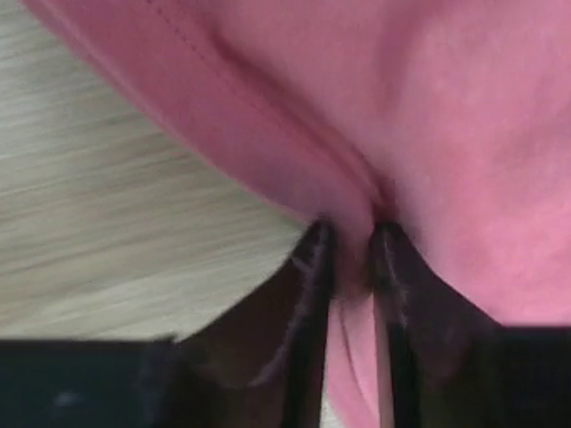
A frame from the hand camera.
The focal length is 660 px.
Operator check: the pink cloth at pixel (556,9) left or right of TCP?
Right

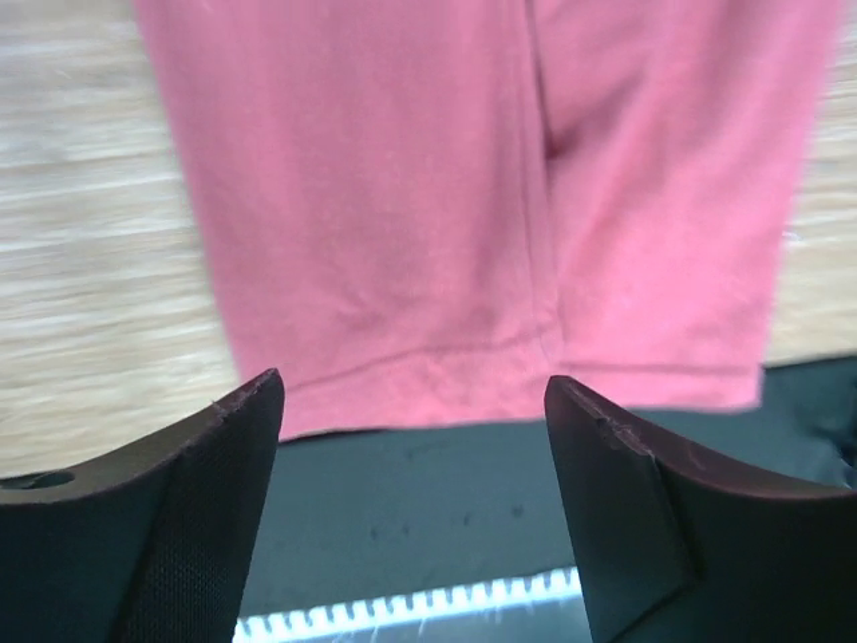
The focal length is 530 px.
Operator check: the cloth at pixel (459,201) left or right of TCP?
Right

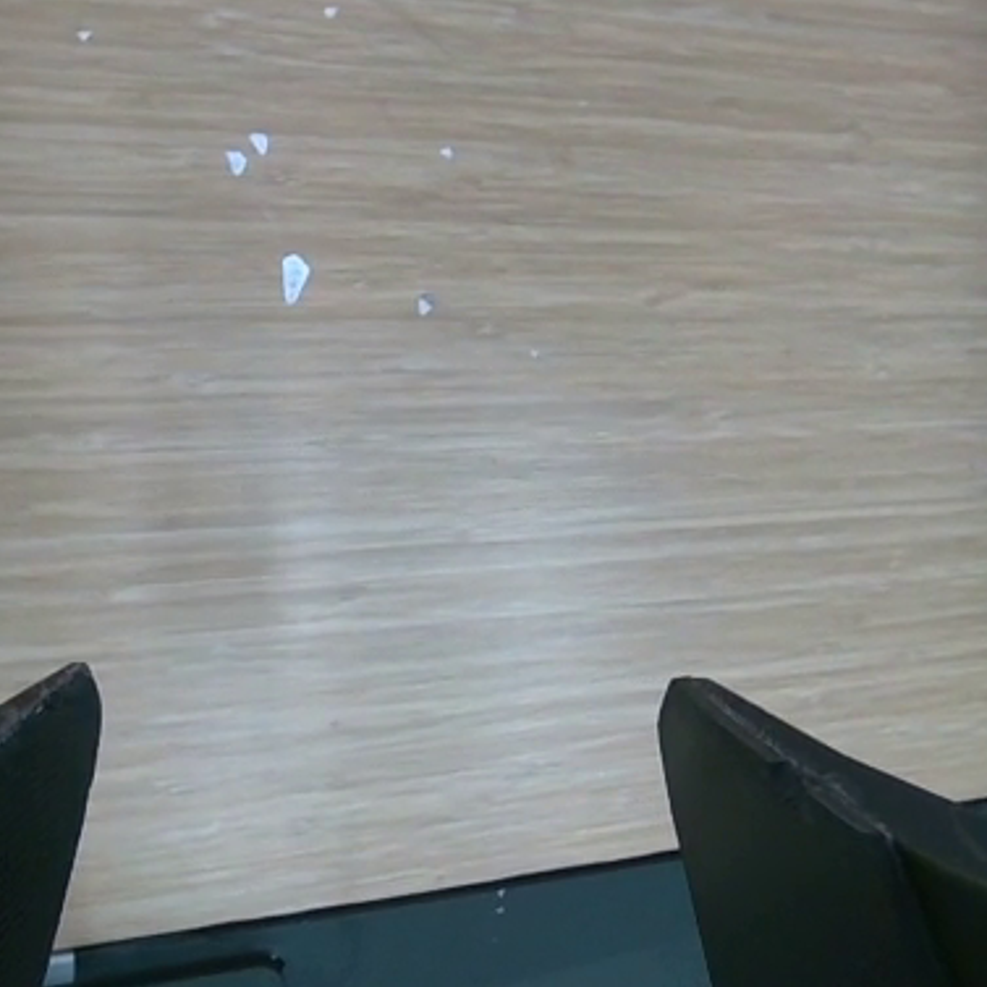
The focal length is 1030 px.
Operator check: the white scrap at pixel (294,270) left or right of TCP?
Left

